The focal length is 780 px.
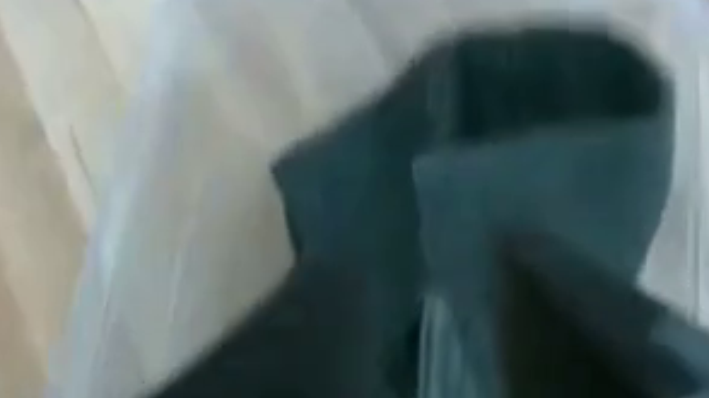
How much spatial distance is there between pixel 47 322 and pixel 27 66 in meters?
0.143

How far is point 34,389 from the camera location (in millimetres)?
388

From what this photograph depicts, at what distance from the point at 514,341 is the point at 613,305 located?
0.020m

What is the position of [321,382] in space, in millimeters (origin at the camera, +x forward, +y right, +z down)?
(66, -3, 15)

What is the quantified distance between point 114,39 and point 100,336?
160 mm

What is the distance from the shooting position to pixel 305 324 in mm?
74

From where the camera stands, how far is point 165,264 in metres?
0.396

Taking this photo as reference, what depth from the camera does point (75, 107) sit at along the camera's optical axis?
42.5 cm

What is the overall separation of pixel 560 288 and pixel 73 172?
374 mm

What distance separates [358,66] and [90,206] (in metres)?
0.156

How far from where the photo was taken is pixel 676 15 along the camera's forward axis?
1.302 ft

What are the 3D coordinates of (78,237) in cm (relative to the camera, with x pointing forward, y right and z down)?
(40.5, -14.0, 1.9)

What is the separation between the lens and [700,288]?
1.184ft

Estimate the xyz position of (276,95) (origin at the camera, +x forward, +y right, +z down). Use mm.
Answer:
(412, -41, -55)

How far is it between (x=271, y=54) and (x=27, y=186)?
5.72 inches

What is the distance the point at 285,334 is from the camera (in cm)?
7.3

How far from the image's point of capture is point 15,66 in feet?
1.431

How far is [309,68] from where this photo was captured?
414 millimetres
